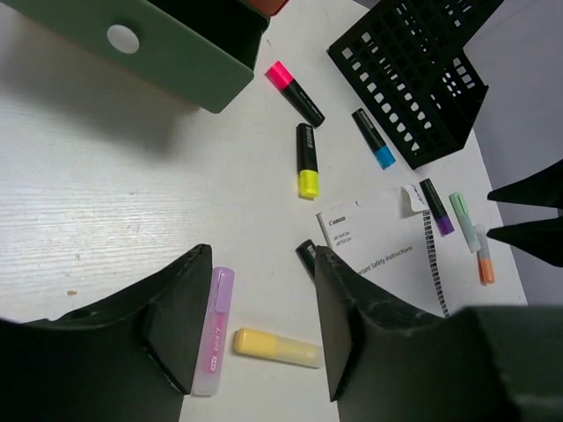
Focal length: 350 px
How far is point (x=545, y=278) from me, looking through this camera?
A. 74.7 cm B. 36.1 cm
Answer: A
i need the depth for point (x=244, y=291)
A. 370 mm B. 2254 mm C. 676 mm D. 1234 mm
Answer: A
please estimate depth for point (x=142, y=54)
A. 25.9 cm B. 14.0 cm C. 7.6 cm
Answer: A
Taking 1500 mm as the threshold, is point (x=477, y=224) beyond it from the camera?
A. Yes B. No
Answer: B
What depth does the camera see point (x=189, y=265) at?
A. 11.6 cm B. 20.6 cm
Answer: A
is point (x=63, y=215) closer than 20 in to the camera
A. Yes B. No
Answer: A
